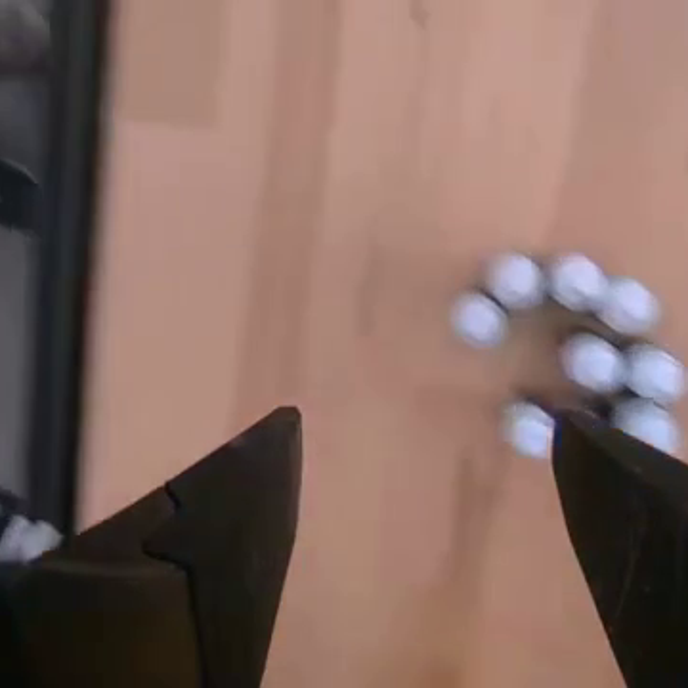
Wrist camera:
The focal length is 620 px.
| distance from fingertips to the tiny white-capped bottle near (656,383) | 12.7 cm. |
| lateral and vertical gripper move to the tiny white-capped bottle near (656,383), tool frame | Right by 8.2 cm, then down by 2.8 cm. |
